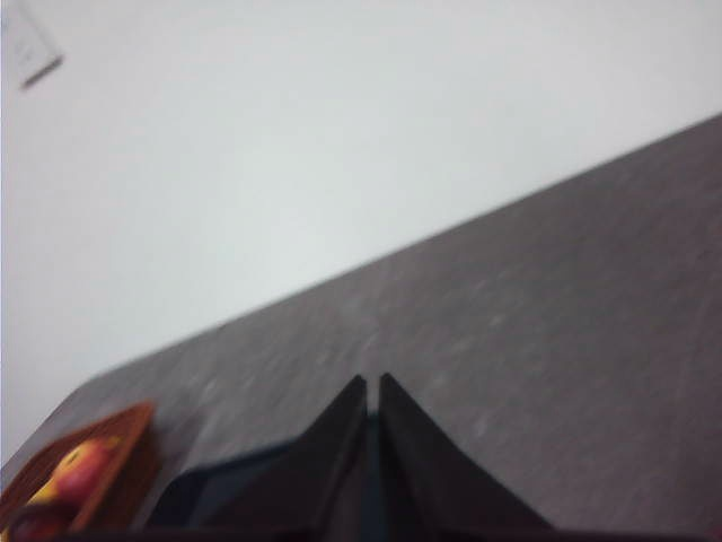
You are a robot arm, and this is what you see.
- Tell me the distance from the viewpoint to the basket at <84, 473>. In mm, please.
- It's 515 mm away.
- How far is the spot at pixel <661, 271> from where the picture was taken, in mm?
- That's 458 mm.
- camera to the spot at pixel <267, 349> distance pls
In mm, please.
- Looks like 730 mm.
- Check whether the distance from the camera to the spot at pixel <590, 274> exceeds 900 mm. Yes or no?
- no
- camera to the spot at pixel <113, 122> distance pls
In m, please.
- Its depth is about 0.806 m.
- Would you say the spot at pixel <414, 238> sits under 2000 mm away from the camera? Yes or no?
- yes
